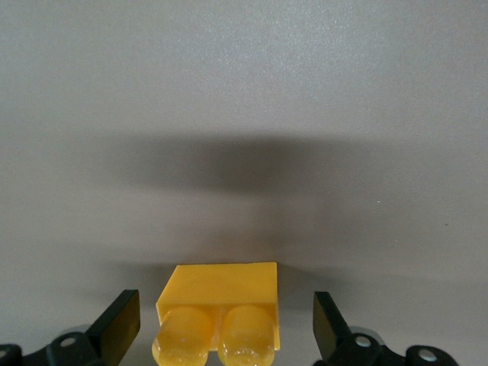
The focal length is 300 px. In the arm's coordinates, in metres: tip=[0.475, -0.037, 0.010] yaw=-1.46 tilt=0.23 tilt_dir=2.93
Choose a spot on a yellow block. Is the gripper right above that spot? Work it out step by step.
Yellow block: pixel (221, 301)
Going straight down, the gripper lands at: (227, 298)
Error right in the image ≈ 0.000 m
Error up in the image ≈ 0.010 m
Image right, in the arm's axes = (cos(yaw), sin(yaw)) = (cos(-1.46), sin(-1.46)) = (0.111, -0.994)
Image up, in the arm's axes = (-sin(yaw), cos(yaw)) = (0.994, 0.111)
Move = error right × image right + error up × image up = 0.000 × (0.111, -0.994) + 0.010 × (0.994, 0.111) = (0.010, 0.001) m
Target = tip + move = (0.475, -0.037) + (0.010, 0.001) = (0.485, -0.036) m
Distance to move = √(0.010² + 0.001²) = 0.010 m
Lined up (within 0.02 m)? 0.010 < 0.02, so yes
